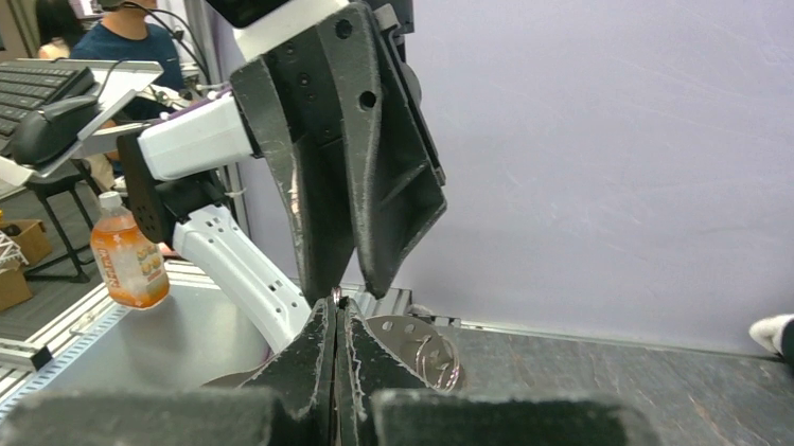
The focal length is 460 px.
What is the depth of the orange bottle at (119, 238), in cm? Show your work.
True span ≈ 20.0 cm
Edge pixels: (101, 195), (149, 307)
Span in pixels = √((149 - 101)² + (307 - 195)²) = 122 px
Depth = focal length × true span / span in pixels = 460 × 20.0 / 122 = 75.4 cm
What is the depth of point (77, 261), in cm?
252.5
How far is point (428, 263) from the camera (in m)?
0.757
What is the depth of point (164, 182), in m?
0.487
